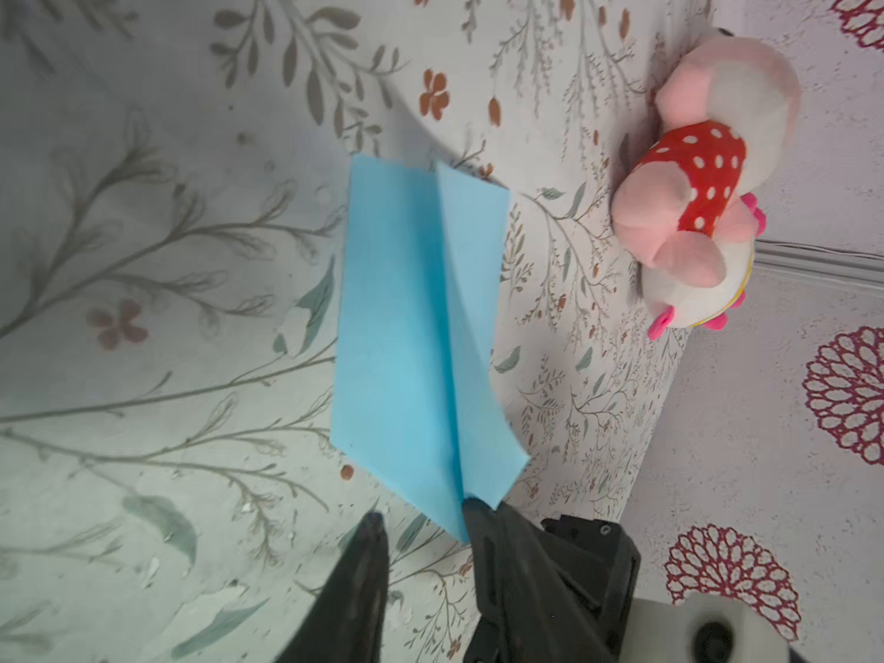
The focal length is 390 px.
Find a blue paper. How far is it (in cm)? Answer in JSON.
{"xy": [418, 422], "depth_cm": 19.2}
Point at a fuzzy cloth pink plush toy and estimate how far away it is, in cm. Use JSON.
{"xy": [683, 220], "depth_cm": 26.9}
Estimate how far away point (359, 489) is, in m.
0.176
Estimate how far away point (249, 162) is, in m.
0.110
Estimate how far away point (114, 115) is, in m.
0.087
